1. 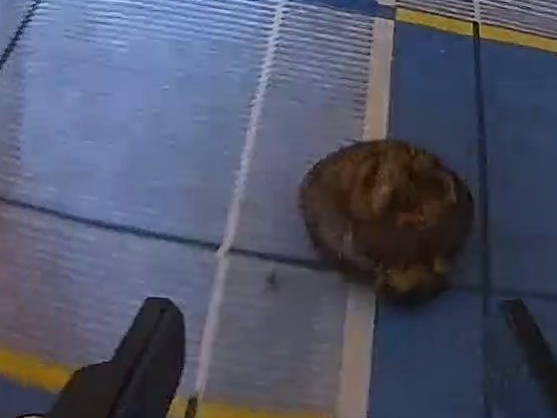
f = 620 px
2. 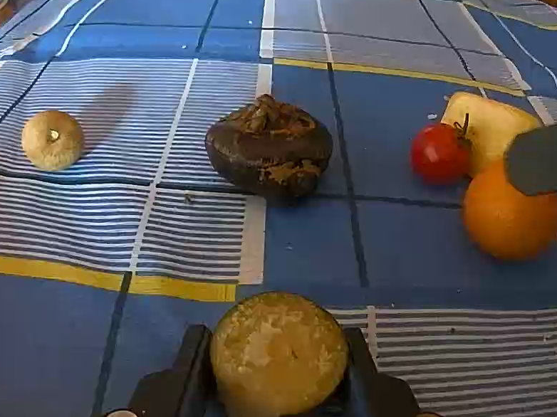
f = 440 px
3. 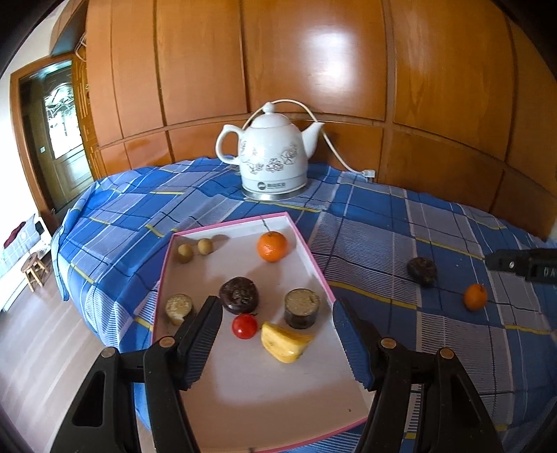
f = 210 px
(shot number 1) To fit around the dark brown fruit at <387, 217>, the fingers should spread 4.8 centimeters.
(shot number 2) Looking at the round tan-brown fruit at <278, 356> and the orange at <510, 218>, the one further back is the orange.
